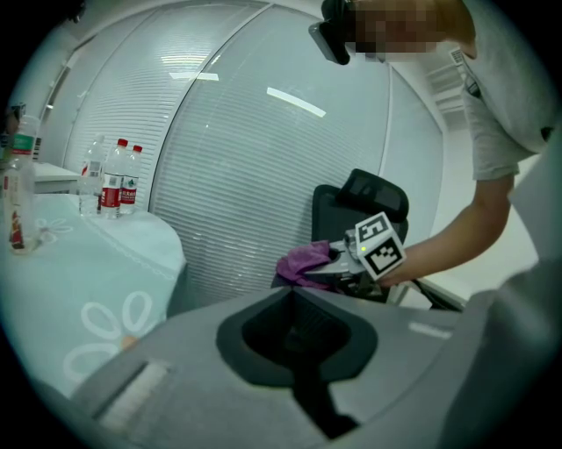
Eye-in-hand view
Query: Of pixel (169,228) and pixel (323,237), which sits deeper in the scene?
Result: pixel (323,237)
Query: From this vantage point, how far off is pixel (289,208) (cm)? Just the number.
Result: 60.5
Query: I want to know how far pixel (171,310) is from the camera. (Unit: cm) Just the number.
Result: 13.3
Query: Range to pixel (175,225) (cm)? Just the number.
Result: 50.6
